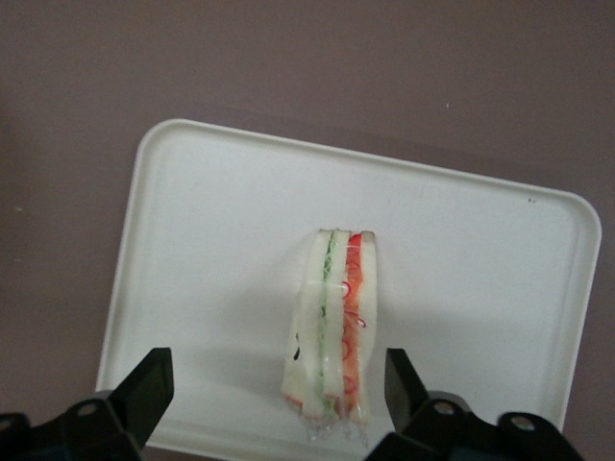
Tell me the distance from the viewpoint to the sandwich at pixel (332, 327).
~24.8 centimeters
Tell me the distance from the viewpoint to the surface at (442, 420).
~9.9 centimeters
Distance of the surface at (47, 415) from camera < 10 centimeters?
nope
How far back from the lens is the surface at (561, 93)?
~30.5 centimeters
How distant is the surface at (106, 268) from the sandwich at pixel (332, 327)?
~19.9 centimeters
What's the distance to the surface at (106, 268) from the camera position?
~31.1 centimeters
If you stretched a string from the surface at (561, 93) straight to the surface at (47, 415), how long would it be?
~50.6 centimeters
